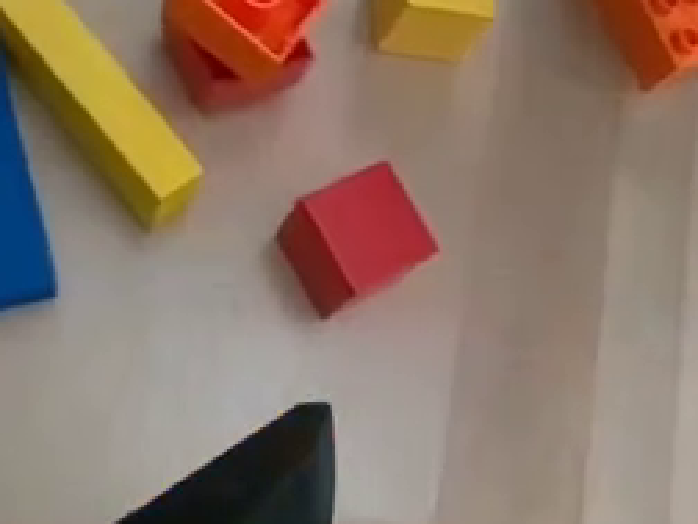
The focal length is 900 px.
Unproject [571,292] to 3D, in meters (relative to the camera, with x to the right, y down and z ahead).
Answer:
(0.075, 0.010, 0.293)

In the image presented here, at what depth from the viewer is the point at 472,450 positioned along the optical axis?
26.7 centimetres

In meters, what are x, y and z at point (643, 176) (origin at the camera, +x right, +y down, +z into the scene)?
(0.107, -0.031, 0.315)

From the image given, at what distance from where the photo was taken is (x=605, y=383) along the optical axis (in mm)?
286

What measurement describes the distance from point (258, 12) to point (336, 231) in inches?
2.34

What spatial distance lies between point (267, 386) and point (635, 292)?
5.18 inches

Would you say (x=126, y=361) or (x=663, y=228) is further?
(x=663, y=228)

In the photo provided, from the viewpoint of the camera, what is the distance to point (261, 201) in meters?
0.271

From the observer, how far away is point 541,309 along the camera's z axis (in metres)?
0.287

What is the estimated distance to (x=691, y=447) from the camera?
0.947 ft

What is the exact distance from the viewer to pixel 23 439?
0.234 m

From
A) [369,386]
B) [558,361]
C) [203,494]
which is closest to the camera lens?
[203,494]

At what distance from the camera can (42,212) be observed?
0.252 meters

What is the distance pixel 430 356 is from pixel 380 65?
0.317ft

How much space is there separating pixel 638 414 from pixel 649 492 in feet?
0.083

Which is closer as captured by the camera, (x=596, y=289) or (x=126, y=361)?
(x=126, y=361)

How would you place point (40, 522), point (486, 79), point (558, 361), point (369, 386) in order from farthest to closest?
point (486, 79) > point (558, 361) > point (369, 386) > point (40, 522)

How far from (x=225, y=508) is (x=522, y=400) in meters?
0.210

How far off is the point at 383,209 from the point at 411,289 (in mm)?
37

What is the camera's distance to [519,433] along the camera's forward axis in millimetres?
272

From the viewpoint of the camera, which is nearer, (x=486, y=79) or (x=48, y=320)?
(x=48, y=320)

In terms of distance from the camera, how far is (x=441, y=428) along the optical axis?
26.6cm

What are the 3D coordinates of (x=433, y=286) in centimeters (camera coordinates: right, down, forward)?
(2.7, 0.8, 27.8)
